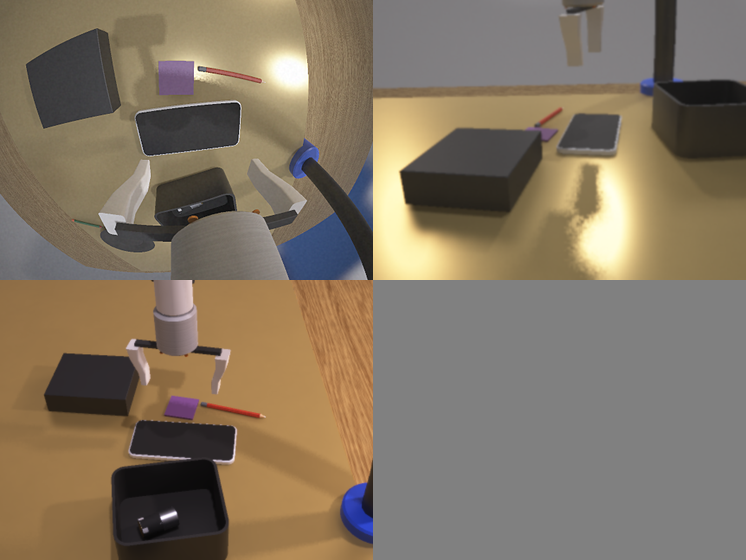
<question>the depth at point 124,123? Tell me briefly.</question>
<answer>Roughly 22.5 centimeters from the viewpoint.</answer>
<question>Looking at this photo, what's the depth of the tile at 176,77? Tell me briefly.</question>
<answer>19.8 centimeters or so.</answer>
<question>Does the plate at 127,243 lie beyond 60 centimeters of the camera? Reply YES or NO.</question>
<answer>NO</answer>
